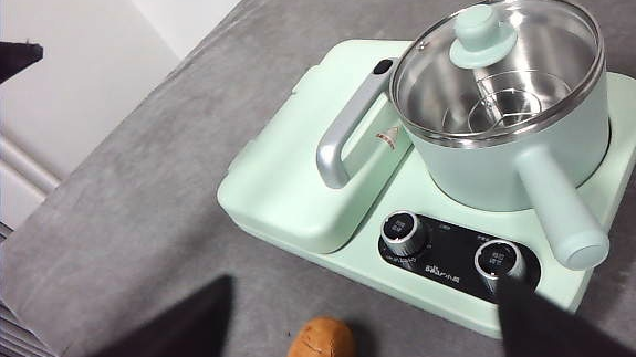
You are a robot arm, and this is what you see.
How far should the jaws open to grab the lid seen at (479, 86)?
1. 5.8 centimetres
2. 9.6 centimetres
Answer:
2. 9.6 centimetres
Sanity check: how long is the lid seen at (479, 86) really?
1. 15.0 centimetres
2. 32.0 centimetres
Answer:
1. 15.0 centimetres
Tell me how far into the scene the mint-green griddle sits, measured from the camera.
1. 8.3 centimetres
2. 14.7 centimetres
3. 46.6 centimetres
4. 26.2 centimetres
Answer:
3. 46.6 centimetres
